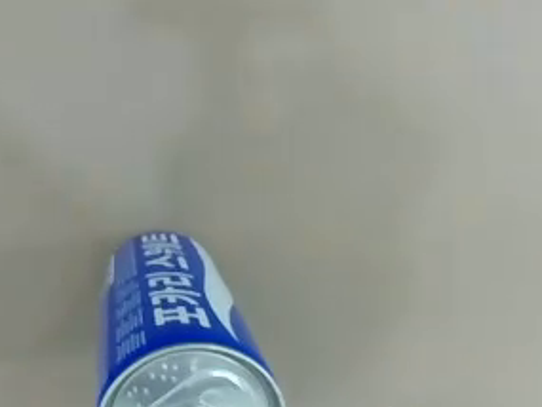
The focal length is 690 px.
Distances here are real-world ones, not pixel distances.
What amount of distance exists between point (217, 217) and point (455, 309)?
128 millimetres

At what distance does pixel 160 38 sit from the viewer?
260 millimetres

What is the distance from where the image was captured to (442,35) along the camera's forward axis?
0.30 meters

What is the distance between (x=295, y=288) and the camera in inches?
11.64

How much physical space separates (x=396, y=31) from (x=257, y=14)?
0.06m

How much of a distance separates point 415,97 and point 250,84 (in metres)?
0.08

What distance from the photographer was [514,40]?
305mm

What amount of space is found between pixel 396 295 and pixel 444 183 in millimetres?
55

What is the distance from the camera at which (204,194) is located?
0.28 m

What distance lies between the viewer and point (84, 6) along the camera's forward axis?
0.25 meters

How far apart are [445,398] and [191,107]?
0.19 metres

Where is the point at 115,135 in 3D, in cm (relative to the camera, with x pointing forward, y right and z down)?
(25.9, -5.9, -2.6)

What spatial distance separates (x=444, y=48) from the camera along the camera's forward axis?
29.8 centimetres

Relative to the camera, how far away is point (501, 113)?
12.25 inches

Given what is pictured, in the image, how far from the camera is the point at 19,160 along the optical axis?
246 mm

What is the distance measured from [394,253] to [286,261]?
0.05 m

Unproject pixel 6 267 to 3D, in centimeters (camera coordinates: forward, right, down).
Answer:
(25.0, -10.1, 2.4)

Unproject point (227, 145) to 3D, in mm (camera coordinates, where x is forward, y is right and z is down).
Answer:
(276, -17, -23)
